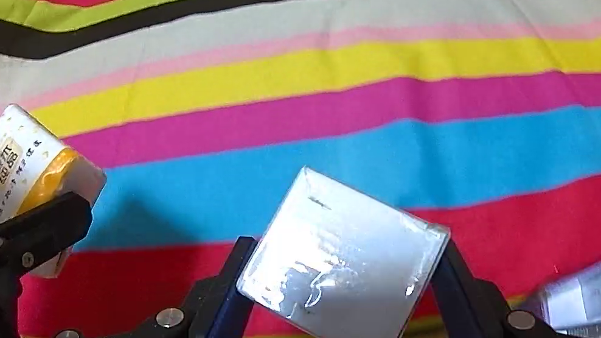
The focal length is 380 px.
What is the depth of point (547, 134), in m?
0.251
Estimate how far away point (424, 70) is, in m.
0.285
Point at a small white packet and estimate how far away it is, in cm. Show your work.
Position in the image: (345, 265)
Edge pixels: (268, 226), (416, 300)
Apparent span = √((416 - 268)² + (300 - 226)²) = 165 px
True span ≈ 4.3 cm
Depth = focal length × true span / apparent span = 380 × 4.3 / 165 = 9.9 cm
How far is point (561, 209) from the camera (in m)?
0.216
